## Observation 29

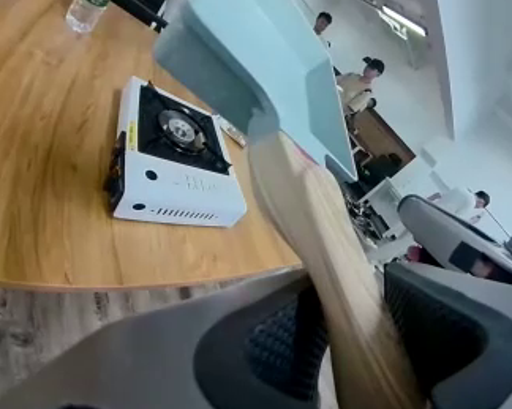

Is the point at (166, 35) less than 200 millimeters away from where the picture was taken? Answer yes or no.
Yes.
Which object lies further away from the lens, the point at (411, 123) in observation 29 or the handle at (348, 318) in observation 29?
point at (411, 123) in observation 29
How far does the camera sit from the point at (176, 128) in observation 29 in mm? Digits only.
546
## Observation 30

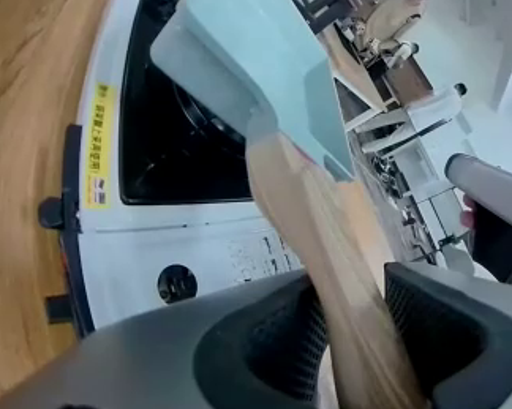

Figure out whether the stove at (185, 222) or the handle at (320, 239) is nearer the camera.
handle
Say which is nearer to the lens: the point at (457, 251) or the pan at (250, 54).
pan at (250, 54)
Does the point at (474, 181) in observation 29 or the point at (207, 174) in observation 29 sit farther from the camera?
point at (474, 181) in observation 29
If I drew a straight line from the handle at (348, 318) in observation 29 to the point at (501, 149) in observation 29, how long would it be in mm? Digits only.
4512
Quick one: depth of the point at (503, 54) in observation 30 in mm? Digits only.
1193
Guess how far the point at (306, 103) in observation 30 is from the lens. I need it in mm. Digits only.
209
